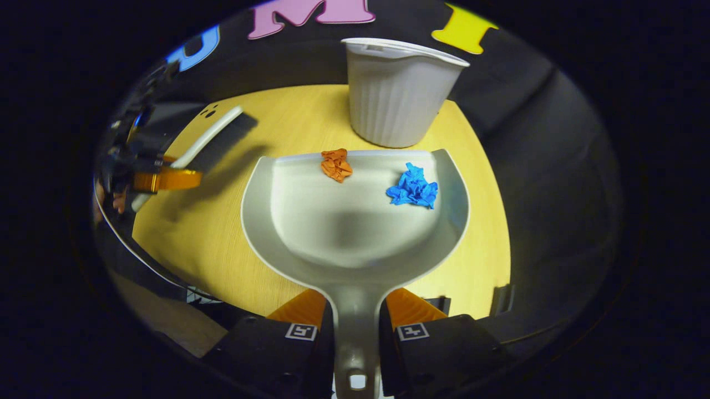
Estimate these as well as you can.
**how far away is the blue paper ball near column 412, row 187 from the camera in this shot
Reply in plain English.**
Depth: 6.7 inches.

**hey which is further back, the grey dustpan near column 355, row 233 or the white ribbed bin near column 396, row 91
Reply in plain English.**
the white ribbed bin

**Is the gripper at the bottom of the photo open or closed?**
Closed on a handle

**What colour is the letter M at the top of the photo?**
The letter M is pink.

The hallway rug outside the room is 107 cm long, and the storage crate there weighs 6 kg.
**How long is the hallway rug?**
107 cm

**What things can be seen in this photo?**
Dustpan, crumpled paper, bin, brush, table, letters, grippers

